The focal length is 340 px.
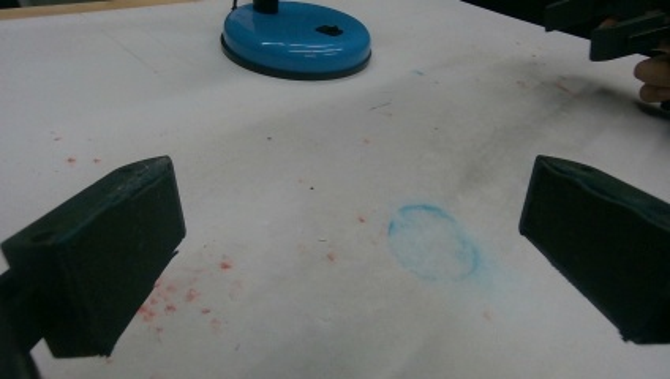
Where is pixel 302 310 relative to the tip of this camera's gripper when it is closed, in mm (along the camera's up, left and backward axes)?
(-52, 18, -28)

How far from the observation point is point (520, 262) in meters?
0.168

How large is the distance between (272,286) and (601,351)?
5.37 inches

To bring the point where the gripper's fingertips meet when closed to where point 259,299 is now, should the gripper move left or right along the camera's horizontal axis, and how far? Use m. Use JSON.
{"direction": "left", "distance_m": 0.035}

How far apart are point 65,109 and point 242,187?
5.29 inches

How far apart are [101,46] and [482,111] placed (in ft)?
1.071

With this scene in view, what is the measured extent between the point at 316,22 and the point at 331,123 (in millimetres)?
136

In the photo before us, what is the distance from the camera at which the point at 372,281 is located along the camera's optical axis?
0.150 metres

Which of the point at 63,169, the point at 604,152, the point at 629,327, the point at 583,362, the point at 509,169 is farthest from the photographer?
the point at 604,152

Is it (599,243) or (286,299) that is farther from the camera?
(286,299)

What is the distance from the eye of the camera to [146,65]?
27.3cm

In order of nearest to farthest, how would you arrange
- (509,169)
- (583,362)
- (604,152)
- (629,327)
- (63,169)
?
(629,327), (583,362), (63,169), (509,169), (604,152)

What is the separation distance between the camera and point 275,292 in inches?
5.51

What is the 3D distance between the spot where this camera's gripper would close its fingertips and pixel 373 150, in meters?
0.119

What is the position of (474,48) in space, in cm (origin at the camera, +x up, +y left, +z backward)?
(16.8, -16.5, -40.3)

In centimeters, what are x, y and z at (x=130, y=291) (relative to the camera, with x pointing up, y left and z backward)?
(-2.0, 4.0, -6.6)

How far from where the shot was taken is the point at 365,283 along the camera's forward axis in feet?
0.488

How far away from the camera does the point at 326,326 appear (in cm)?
13.2

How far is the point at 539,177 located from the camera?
7.7cm

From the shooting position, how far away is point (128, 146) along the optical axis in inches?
7.72

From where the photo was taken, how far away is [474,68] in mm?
355

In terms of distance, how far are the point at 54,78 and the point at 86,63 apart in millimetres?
29

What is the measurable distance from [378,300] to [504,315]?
0.055 m

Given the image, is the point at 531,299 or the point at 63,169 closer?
the point at 531,299

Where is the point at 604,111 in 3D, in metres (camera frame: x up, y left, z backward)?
(0.073, -0.249, -0.315)

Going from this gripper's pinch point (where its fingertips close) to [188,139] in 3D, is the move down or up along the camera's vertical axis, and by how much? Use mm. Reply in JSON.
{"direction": "up", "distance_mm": 26}
